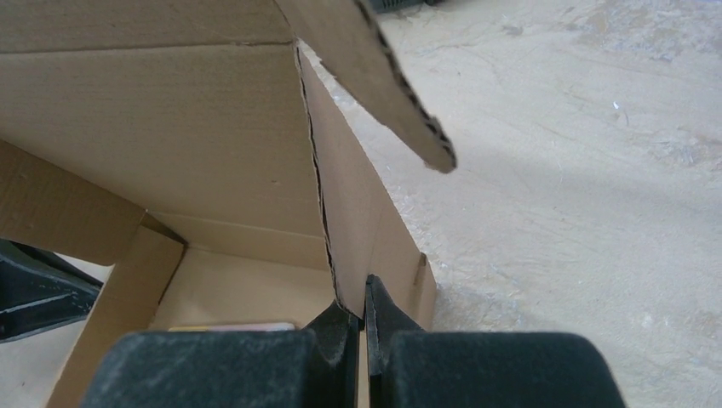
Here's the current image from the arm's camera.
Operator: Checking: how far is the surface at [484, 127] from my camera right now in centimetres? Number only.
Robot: 34.6
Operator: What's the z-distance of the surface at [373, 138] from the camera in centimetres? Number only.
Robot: 37.2
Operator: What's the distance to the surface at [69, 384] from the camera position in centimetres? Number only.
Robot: 28.5
